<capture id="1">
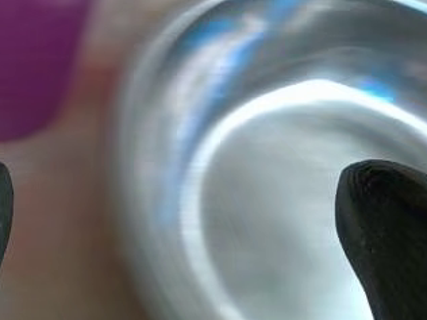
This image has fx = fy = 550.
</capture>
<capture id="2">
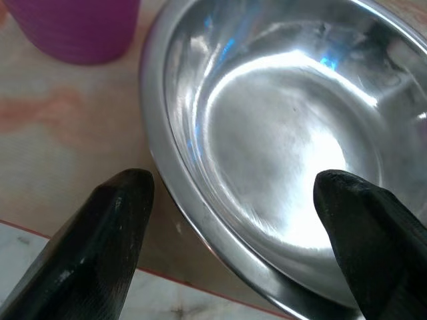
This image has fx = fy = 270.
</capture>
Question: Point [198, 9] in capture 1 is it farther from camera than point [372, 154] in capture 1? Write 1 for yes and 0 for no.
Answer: 0

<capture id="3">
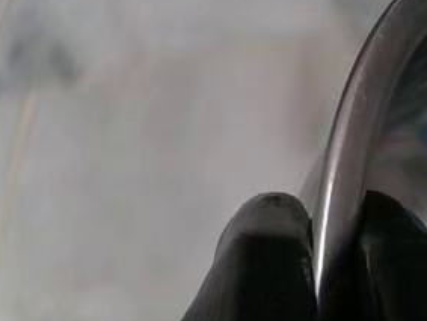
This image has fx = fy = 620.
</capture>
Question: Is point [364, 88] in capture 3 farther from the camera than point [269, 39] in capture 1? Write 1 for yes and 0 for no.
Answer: 0

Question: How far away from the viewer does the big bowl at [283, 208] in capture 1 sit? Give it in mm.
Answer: 200 millimeters

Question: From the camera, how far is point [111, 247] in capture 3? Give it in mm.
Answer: 681 millimeters

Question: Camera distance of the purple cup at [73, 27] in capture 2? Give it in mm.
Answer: 111 millimeters

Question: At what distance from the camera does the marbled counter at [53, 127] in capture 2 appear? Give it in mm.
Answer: 122 millimeters

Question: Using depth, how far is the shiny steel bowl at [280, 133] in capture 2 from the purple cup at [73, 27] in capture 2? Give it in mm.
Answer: 110 millimeters

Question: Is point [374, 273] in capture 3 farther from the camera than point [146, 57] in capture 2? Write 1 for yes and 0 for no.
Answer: 0

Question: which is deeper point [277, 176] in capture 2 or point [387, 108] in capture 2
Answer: Point [387, 108] in capture 2

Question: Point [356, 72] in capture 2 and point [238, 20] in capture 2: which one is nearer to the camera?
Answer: Point [238, 20] in capture 2

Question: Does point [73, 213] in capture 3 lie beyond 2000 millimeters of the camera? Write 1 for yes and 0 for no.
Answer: 0

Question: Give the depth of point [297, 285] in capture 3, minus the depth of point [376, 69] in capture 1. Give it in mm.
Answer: -167 millimeters

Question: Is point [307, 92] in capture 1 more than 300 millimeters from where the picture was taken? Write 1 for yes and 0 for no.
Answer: 0

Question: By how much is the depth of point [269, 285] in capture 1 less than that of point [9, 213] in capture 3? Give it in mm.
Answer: 491 millimeters

